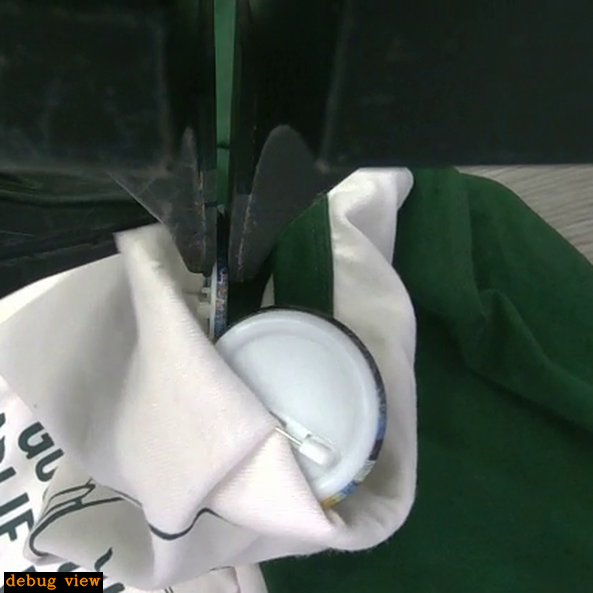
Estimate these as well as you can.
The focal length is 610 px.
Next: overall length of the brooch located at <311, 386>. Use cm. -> It comes to about 3.7 centimetres.
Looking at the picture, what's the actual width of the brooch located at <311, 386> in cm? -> Just about 2.2 centimetres.
